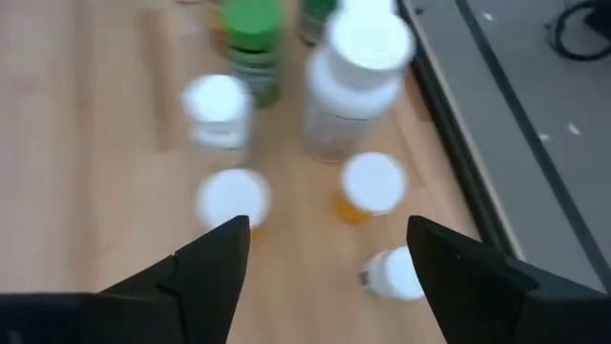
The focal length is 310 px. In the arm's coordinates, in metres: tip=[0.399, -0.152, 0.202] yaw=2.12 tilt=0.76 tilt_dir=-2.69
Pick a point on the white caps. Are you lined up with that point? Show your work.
White caps: pixel (372, 182)
Where the gripper would land if lowered vertically: (298, 271)
Error right in the picture ≈ 0.046 m
Error up in the picture ≈ 0.054 m
Picture right, in the arm's axes = (cos(yaw), sin(yaw)) = (cos(2.12), sin(2.12)) = (-0.522, 0.853)
Picture up, in the arm's axes = (-sin(yaw), cos(yaw)) = (-0.853, -0.522)
Move = error right × picture right + error up × picture up = 0.046 × (-0.522, 0.853) + 0.054 × (-0.853, -0.522) = (-0.070, 0.011) m
New position = tip + move = (0.399, -0.152) + (-0.070, 0.011) = (0.329, -0.141) m
Length of the move = √((-0.070)² + 0.011²) = 0.071 m
Lined up (within 0.02 m)? 0.071 ≥ 0.02, so no
